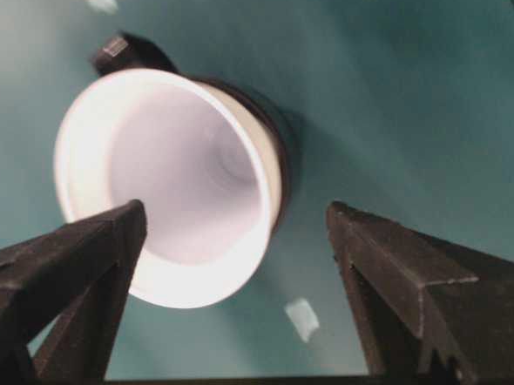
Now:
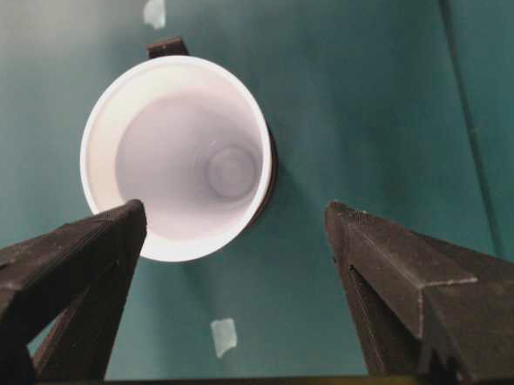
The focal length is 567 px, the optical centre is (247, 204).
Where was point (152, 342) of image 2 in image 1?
[232, 343]
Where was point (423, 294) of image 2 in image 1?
on the gripper
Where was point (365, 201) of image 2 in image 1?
[410, 126]
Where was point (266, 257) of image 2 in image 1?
[318, 223]
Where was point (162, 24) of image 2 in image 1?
[117, 7]
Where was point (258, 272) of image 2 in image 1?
[315, 241]
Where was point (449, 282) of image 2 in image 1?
on the gripper
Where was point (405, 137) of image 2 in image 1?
[435, 33]
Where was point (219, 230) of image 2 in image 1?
[246, 238]
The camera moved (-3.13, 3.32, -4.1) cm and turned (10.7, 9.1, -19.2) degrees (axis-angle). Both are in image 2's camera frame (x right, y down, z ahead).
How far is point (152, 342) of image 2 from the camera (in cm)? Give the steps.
Match in image 1: (232, 343)
Lens distortion: small
With the camera's turn undone = (232, 343) rotated by (-10.7, -9.1, 19.2) degrees = (70, 435)
Disparity in y = 435 - 342 = 93 px
Pixels from centre = 435 - 204 = 231 px
Depth = (focal length × move down - pixels from centre × move ahead) / disparity = (567 × 3.32 - 231 × (-4.1)) / 93 = (1882.44 - (-947.1)) / 93 = 2829.54 / 93 = 30.4 cm
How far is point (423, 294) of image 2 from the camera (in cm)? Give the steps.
Match in image 1: it moves with the camera, so can't triangulate
Estimated depth ≈ 8.4 cm
